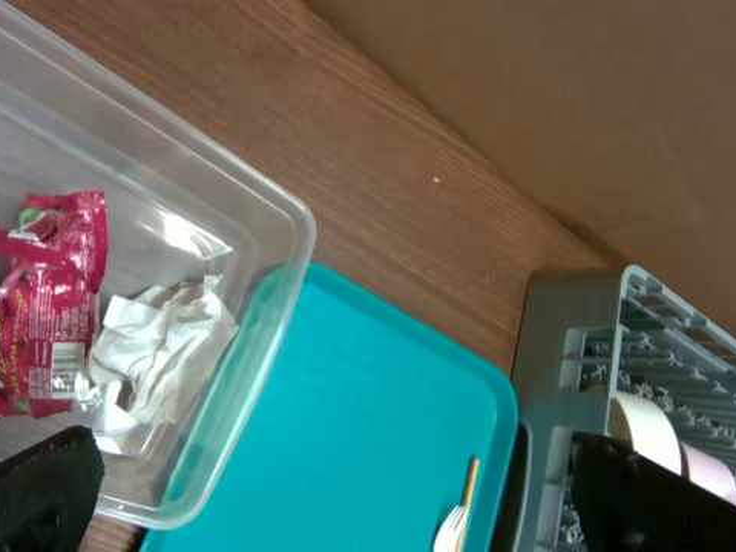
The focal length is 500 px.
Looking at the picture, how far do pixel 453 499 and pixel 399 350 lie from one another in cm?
14.8

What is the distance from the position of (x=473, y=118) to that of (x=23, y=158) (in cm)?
38.8

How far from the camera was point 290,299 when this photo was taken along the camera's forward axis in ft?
0.911

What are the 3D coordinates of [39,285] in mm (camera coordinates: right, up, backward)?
(-188, -6, -272)

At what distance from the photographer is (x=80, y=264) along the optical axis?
0.282 metres

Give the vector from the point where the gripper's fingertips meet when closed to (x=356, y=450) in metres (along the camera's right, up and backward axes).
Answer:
(-0.003, -0.109, -0.315)

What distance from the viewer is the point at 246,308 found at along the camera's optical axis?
35.7 centimetres

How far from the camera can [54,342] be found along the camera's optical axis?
0.925 feet

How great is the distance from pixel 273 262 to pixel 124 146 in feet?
0.400

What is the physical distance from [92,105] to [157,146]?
41 mm

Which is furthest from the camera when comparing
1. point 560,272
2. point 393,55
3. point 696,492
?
point 560,272

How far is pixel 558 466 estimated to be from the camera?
45.5 cm

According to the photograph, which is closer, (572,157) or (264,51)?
(264,51)

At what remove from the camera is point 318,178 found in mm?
425

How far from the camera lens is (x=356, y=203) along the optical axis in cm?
44.4

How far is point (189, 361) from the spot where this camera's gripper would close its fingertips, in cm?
23.2

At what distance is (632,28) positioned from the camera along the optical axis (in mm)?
366

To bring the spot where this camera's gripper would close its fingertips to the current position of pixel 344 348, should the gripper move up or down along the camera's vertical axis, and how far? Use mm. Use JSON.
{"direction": "down", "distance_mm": 27}

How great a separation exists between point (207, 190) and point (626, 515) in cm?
29.9

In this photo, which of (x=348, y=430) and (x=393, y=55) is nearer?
(x=348, y=430)

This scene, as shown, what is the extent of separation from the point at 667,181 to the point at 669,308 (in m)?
0.145

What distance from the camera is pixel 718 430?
0.718 m

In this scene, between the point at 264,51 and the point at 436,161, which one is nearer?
the point at 264,51

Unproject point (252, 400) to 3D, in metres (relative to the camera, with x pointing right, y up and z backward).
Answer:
(-0.061, -0.065, -0.256)

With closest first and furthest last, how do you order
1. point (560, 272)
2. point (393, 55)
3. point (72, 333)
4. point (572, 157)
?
point (72, 333)
point (393, 55)
point (572, 157)
point (560, 272)

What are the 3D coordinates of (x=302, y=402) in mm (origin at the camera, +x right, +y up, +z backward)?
(-52, -99, -389)

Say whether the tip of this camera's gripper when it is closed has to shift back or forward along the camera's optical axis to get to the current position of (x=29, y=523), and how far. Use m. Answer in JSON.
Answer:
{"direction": "back", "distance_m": 0.023}
